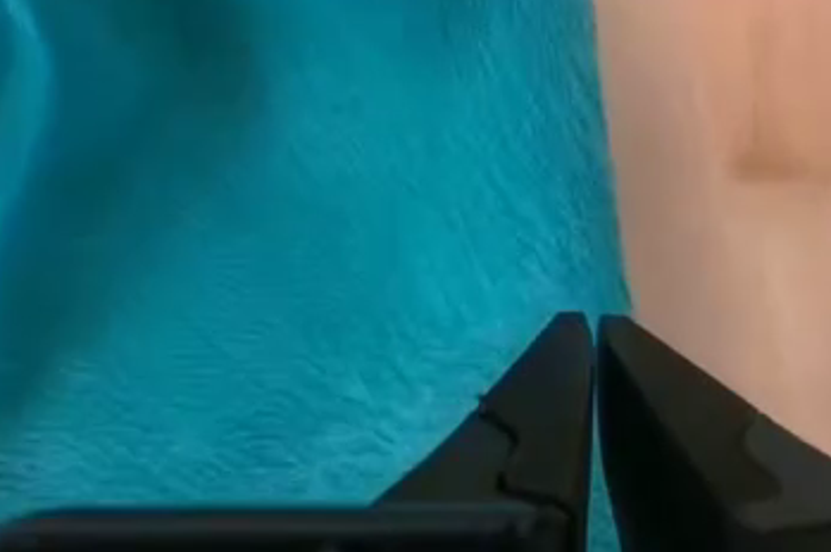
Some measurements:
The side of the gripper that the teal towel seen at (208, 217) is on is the left.
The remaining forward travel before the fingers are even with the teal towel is 3.6 cm.
